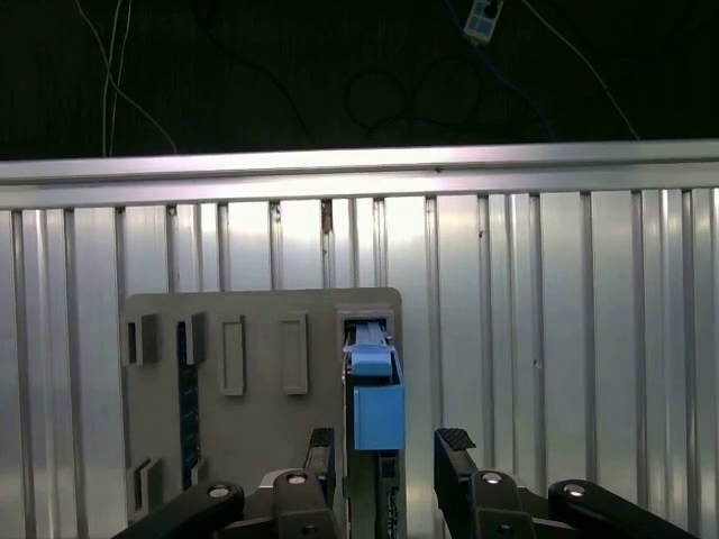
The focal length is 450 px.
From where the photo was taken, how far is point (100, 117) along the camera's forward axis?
3.831 feet

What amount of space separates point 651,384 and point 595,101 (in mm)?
1062

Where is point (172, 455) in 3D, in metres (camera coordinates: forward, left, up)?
(0.333, 0.140, -0.135)

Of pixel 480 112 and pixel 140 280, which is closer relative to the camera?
pixel 140 280

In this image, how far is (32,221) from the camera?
34.0cm

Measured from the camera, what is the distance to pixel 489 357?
34.3 cm

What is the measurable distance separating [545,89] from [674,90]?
13.60 inches

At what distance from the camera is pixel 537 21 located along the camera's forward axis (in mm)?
1158

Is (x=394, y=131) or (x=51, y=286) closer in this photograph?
(x=51, y=286)

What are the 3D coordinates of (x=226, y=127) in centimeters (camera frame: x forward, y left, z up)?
(116.2, 34.4, 39.0)

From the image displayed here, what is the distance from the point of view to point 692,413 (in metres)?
0.343

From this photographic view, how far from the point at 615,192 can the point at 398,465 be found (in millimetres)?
280

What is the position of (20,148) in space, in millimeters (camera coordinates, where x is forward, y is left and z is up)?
(1167, 894, 338)

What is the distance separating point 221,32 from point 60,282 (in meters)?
1.054

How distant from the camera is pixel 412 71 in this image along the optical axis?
1.156 metres

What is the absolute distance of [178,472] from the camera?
1.089ft

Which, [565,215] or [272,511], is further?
[565,215]

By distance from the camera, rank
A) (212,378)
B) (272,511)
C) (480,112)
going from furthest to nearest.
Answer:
1. (480,112)
2. (212,378)
3. (272,511)

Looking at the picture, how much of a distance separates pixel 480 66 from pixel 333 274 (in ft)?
3.406

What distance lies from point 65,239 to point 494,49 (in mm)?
1151

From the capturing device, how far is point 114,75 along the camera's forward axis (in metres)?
1.168

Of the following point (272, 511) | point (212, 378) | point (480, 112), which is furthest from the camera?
point (480, 112)

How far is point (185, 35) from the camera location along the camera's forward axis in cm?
116.4
